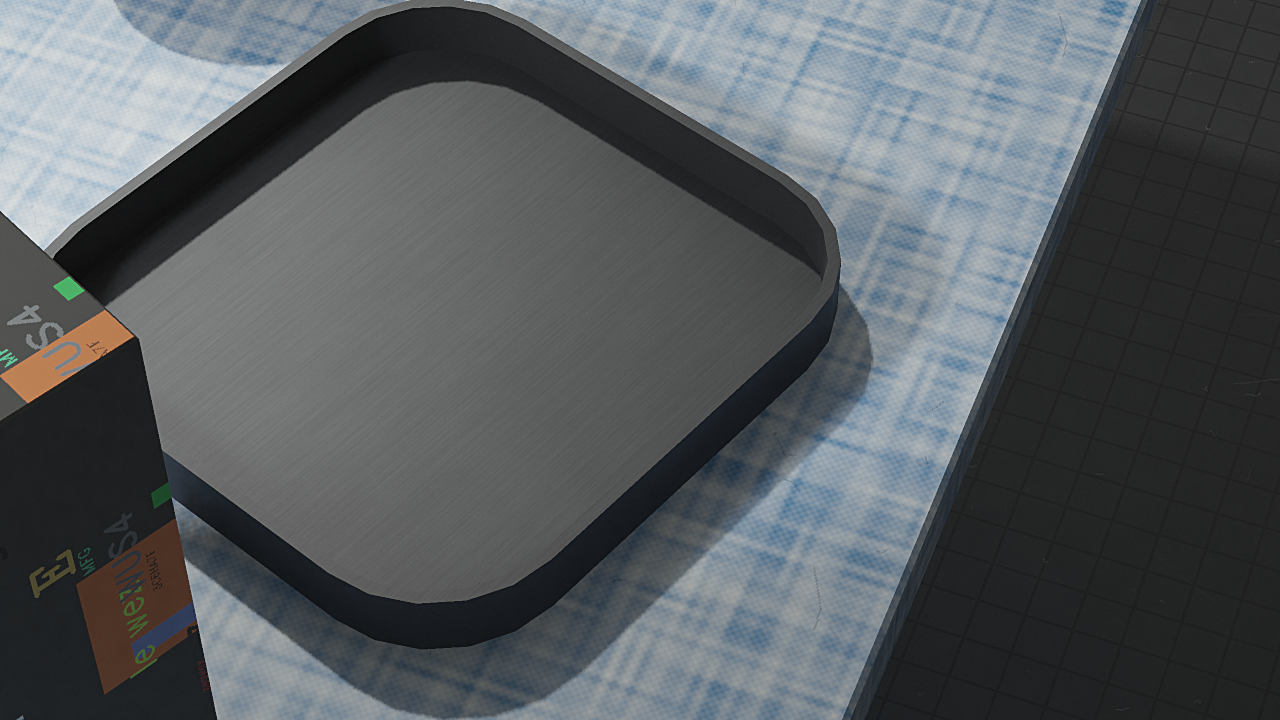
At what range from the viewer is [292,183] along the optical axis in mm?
967

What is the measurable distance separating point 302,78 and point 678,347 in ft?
0.572

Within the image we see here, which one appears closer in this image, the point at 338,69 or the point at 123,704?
the point at 123,704

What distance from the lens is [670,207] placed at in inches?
37.79

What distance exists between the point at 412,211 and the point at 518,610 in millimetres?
179

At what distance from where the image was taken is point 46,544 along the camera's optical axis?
67.5 cm

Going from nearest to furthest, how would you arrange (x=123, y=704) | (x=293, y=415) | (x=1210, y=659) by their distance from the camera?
(x=123, y=704) → (x=293, y=415) → (x=1210, y=659)

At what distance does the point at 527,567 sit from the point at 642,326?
12.2 cm

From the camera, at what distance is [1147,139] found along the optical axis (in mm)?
1844

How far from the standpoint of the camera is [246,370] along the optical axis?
91.1cm

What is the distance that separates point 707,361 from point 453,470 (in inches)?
3.70

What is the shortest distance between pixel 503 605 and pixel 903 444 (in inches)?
5.81

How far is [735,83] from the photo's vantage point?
1.005 m

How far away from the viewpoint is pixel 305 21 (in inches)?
40.41

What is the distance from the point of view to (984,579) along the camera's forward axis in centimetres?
160.7

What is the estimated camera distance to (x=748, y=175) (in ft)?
3.113

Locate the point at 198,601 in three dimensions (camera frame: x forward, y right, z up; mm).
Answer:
(854, -136, -74)

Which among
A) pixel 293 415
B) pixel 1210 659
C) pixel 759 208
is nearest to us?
pixel 293 415

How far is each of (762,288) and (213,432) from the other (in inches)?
7.47

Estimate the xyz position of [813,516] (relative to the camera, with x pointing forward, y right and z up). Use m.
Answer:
(0.876, 0.055, -0.049)

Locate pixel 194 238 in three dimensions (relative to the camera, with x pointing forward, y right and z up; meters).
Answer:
(0.950, -0.153, 0.042)

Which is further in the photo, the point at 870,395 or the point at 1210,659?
the point at 1210,659

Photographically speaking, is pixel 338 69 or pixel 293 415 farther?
pixel 338 69
